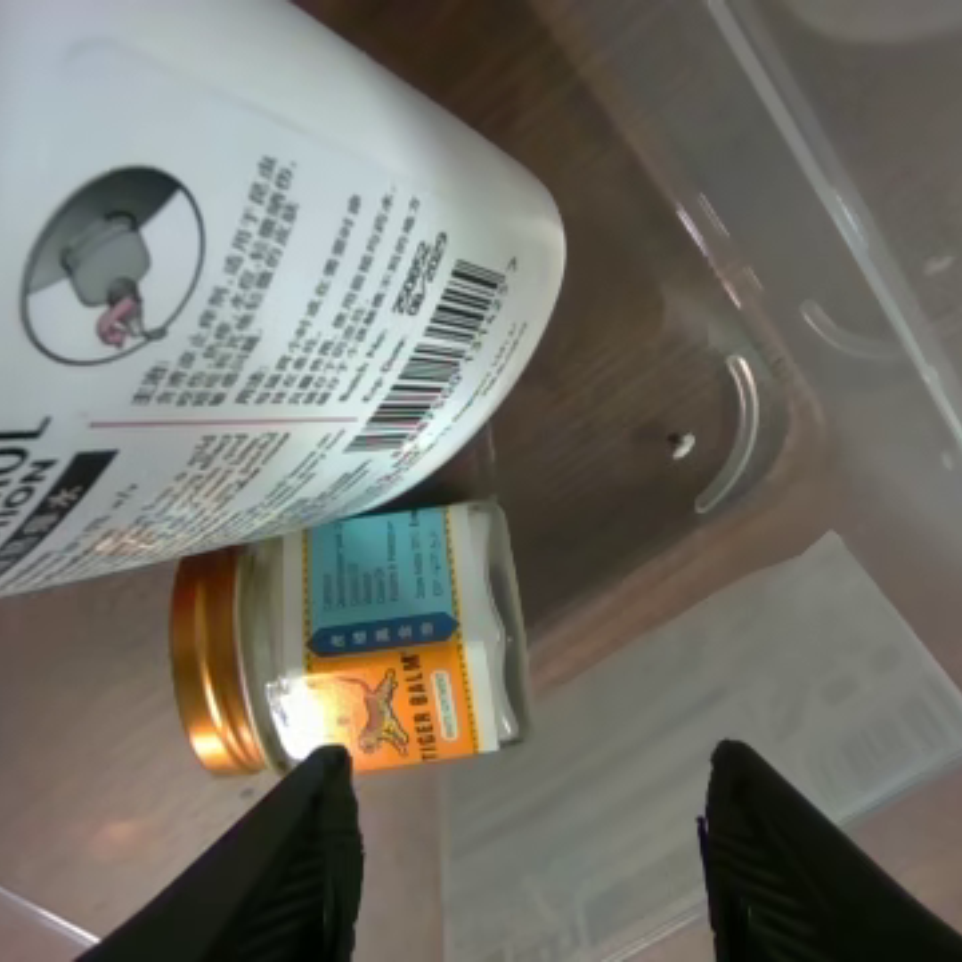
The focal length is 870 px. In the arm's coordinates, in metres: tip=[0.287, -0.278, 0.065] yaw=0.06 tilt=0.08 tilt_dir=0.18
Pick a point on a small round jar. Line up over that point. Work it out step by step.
Small round jar: at (362, 666)
Spot straight below the gripper: (511, 582)
Gap right in the picture ≈ -0.022 m
Gap up in the picture ≈ -0.007 m
Picture right, in the arm's axes = (cos(yaw), sin(yaw)) = (cos(0.06), sin(0.06)) = (0.998, 0.060)
Picture up, in the arm's axes = (-sin(yaw), cos(yaw)) = (-0.060, 0.998)
Move = gap right × picture right + gap up × picture up = -0.022 × (0.998, 0.060) + (-0.007) × (-0.060, 0.998) = (-0.022, -0.008) m
Target = tip + move = (0.287, -0.278) + (-0.022, -0.008) = (0.265, -0.286) m
Distance to move = √((-0.022)² + (-0.008)²) = 0.023 m
Lined up already (within 0.02 m)? 0.023 ≥ 0.02, so no
